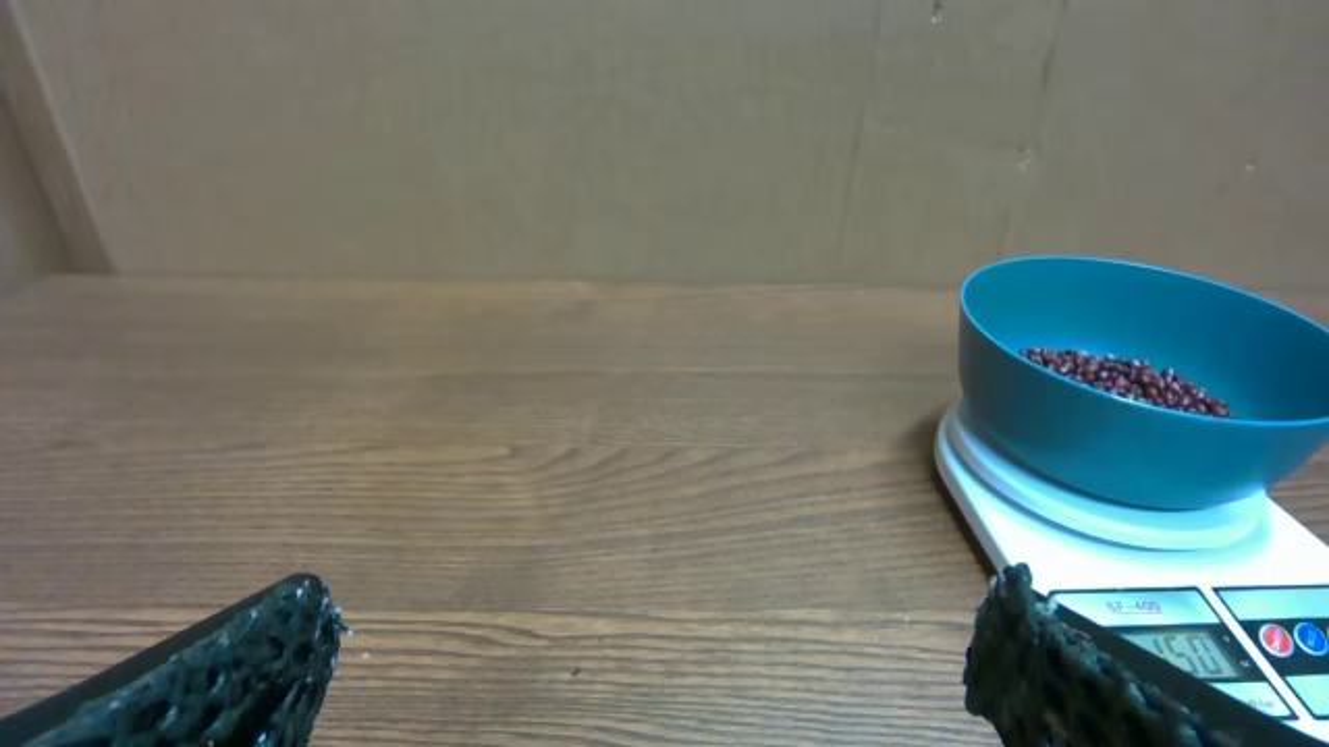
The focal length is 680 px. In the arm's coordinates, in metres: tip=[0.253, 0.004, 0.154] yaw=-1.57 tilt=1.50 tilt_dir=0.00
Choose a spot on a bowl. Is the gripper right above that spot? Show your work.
Bowl: pixel (1151, 457)
Spot straight below the gripper: below the picture
Offset right in the picture: about 0.197 m
Offset up in the picture: about 0.152 m
Picture right, in the arm's axes = (cos(yaw), sin(yaw)) = (cos(-1.57), sin(-1.57)) = (0.001, -1.000)
Picture up, in the arm's axes = (-sin(yaw), cos(yaw)) = (1.000, 0.001)
Move = offset right * picture right + offset up * picture up = 0.197 * (0.001, -1.000) + 0.152 * (1.000, 0.001) = (0.152, -0.197) m
New position = tip + move = (0.253, 0.004) + (0.152, -0.197) = (0.405, -0.193) m
Length of the move = sqrt(0.152^2 + (-0.197)^2) = 0.249 m
Lined up (within 0.02 m)? 0.249 >= 0.02, so no
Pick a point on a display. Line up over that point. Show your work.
Display: pixel (1188, 646)
Spot straight below the gripper: below the picture
Offset right in the picture: about 0.211 m
Offset up in the picture: about 0.111 m
Picture right, in the arm's axes = (cos(yaw), sin(yaw)) = (cos(-1.57), sin(-1.57)) = (0.001, -1.000)
Picture up, in the arm's axes = (-sin(yaw), cos(yaw)) = (1.000, 0.001)
Move = offset right * picture right + offset up * picture up = 0.211 * (0.001, -1.000) + 0.111 * (1.000, 0.001) = (0.111, -0.211) m
New position = tip + move = (0.253, 0.004) + (0.111, -0.211) = (0.364, -0.207) m
Length of the move = sqrt(0.111^2 + (-0.211)^2) = 0.238 m
Lined up to begin with (within 0.02 m)? 0.238 >= 0.02, so no
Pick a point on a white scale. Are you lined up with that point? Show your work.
White scale: pixel (1201, 582)
Spot straight below the gripper: below the picture
Offset right in the picture: about 0.233 m
Offset up in the picture: about 0.140 m
Picture right, in the arm's axes = (cos(yaw), sin(yaw)) = (cos(-1.57), sin(-1.57)) = (0.001, -1.000)
Picture up, in the arm's axes = (-sin(yaw), cos(yaw)) = (1.000, 0.001)
Move = offset right * picture right + offset up * picture up = 0.233 * (0.001, -1.000) + 0.140 * (1.000, 0.001) = (0.140, -0.233) m
New position = tip + move = (0.253, 0.004) + (0.140, -0.233) = (0.393, -0.229) m
Length of the move = sqrt(0.140^2 + (-0.233)^2) = 0.272 m
Lined up (within 0.02 m)? 0.272 >= 0.02, so no
